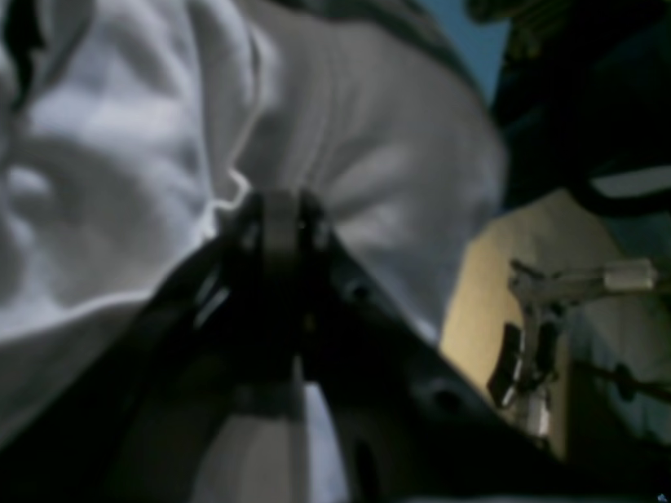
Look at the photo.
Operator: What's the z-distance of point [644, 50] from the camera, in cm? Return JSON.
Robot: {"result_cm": 71.1}
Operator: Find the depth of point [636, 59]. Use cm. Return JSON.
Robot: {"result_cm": 72.0}
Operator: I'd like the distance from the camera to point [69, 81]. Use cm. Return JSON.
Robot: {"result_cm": 11.8}
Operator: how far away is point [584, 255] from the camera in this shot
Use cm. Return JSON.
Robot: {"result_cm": 265.3}
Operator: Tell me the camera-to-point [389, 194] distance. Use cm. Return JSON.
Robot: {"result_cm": 19.7}
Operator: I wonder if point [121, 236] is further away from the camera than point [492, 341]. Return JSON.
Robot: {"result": false}
